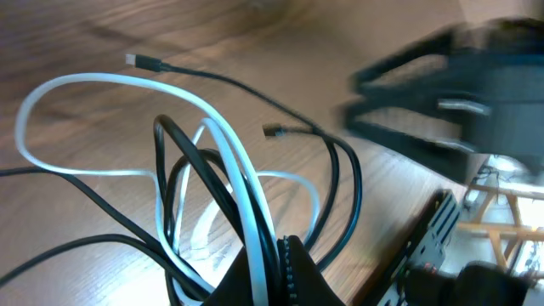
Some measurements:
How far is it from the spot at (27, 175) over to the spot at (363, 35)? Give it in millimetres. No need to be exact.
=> Taking depth into account, the spot at (27, 175) and the spot at (363, 35) are 473 mm apart.
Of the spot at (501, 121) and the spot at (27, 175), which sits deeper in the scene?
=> Ranking the spot at (501, 121) and the spot at (27, 175) by depth, the farther comes out as the spot at (27, 175).
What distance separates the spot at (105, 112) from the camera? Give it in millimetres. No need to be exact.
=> Looking through the camera, the spot at (105, 112) is about 261 mm away.
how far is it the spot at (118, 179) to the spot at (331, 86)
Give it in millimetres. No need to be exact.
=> A straight line from the spot at (118, 179) to the spot at (331, 86) would be 303 mm long.
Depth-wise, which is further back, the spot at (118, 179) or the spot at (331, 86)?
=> Between the spot at (118, 179) and the spot at (331, 86), the greater distance from the camera belongs to the spot at (331, 86).
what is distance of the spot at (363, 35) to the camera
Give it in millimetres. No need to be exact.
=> In camera coordinates, the spot at (363, 35) has a depth of 456 mm.
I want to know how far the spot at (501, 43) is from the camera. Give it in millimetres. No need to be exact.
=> Along the camera's viewing axis, the spot at (501, 43) is 126 mm out.
